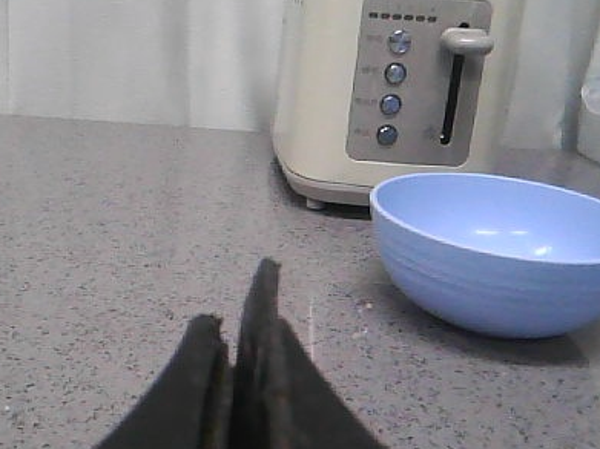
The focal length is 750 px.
If the robot kept only the right half of the image, would the toaster still be visible?

yes

Which way should the camera pan to push the toaster further from the centre of the view, right or left?

left

